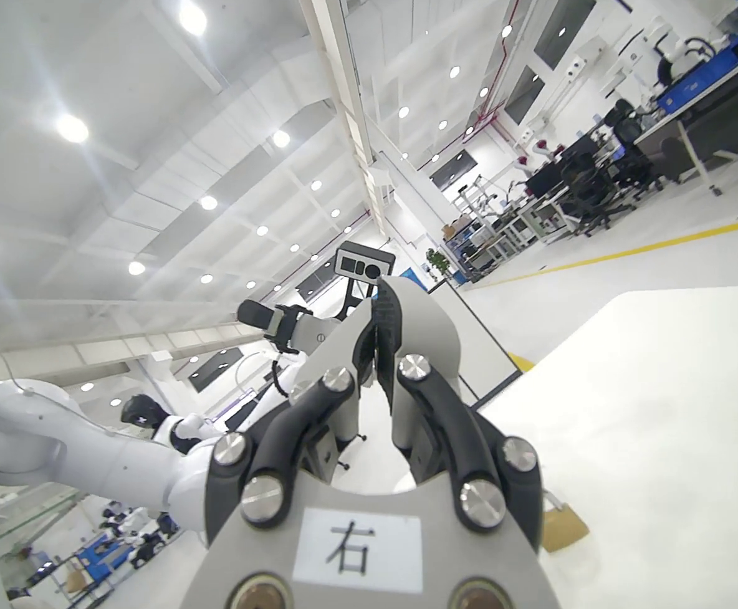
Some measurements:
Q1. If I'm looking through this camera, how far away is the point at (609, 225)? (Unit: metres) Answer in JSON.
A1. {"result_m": 3.622}

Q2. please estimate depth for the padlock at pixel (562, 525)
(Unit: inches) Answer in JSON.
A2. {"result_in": 10.4}

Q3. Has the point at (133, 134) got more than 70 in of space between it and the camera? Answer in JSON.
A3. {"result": true}

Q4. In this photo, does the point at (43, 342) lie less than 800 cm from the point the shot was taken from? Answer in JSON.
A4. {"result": true}

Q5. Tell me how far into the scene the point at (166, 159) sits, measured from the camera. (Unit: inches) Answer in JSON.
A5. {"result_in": 112.1}

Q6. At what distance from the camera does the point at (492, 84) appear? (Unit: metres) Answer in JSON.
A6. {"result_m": 5.584}

